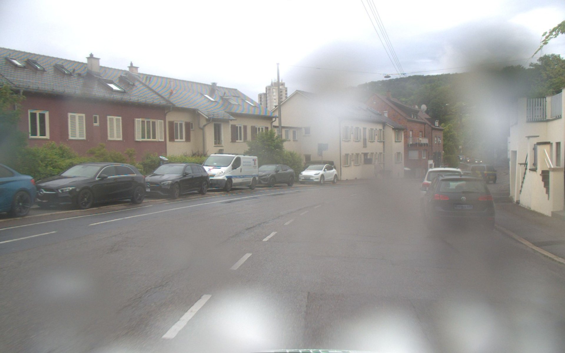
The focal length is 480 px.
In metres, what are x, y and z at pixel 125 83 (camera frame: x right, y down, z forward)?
(-11.81, -6.32, 34.79)

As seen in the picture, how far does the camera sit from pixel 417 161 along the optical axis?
70729 mm

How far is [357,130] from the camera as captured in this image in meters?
54.4

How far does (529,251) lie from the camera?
9.64m

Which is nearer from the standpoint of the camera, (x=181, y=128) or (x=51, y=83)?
(x=51, y=83)

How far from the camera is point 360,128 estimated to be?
180 feet

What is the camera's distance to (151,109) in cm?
3358

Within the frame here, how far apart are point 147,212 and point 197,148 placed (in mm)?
22357

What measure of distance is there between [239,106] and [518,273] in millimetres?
37976

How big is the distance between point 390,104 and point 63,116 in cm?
5461

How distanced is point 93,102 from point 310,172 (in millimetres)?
17150

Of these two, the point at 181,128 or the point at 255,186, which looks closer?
the point at 255,186

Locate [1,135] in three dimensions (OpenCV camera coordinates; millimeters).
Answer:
(-9264, -1173, 15438)

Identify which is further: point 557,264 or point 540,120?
point 540,120

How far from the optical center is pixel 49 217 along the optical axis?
520 inches

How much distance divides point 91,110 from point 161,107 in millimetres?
5817

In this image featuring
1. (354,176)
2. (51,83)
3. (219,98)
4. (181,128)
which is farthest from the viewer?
(354,176)

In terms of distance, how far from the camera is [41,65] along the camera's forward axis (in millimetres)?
29669

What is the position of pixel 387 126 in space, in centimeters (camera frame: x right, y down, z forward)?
(1293, -585, 6139)

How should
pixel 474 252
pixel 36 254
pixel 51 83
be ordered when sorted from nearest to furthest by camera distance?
pixel 36 254, pixel 474 252, pixel 51 83

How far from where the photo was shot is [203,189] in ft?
75.0

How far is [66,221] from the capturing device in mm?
13011

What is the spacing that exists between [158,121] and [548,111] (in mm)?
24669
